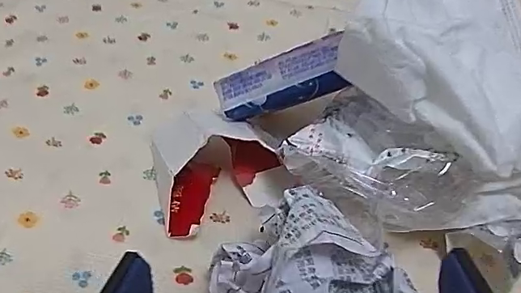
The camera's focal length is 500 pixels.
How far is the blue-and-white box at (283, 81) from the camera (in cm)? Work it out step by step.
True span ≈ 2.2 cm
Edges: (274, 55), (293, 106)
Apparent span = √((293 − 274)² + (106 − 55)²) = 54 px
Depth = focal length × true span ÷ apparent span = 500 × 2.2 ÷ 54 = 20.4 cm
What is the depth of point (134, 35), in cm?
28.0
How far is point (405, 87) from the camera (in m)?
0.159
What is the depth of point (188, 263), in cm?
17.8
